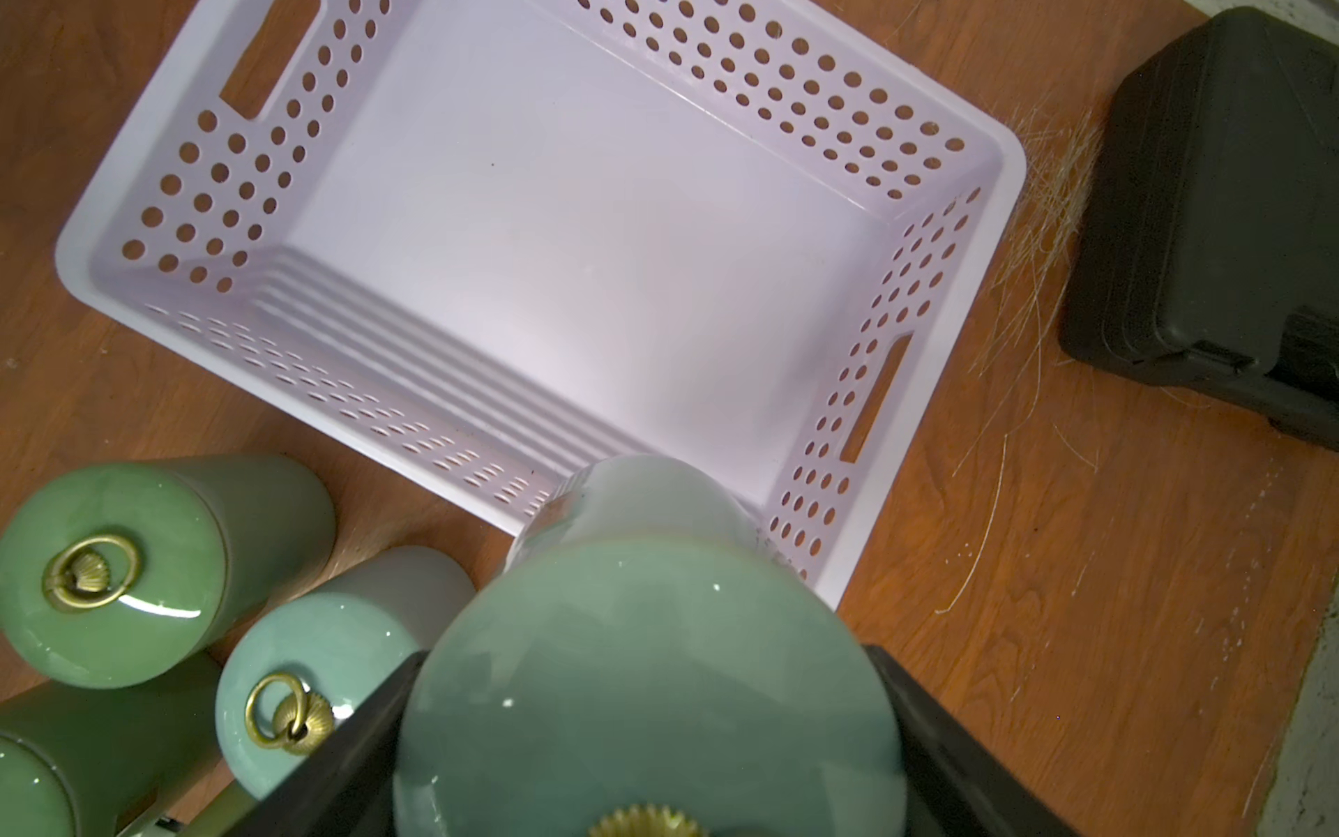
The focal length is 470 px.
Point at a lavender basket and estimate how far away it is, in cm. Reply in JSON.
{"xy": [580, 219], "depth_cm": 27.6}
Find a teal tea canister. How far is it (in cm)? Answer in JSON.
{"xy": [645, 697], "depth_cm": 6.2}
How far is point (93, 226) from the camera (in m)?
0.180
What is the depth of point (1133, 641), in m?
0.304
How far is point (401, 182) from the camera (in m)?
0.267
